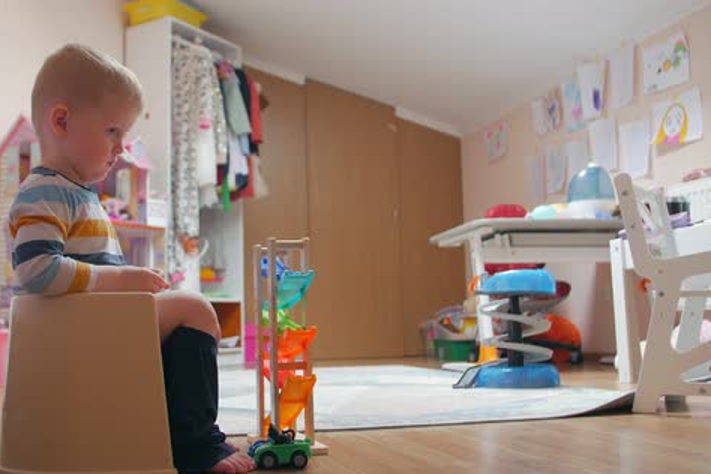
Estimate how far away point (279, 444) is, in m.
1.146
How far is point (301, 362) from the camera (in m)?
1.252
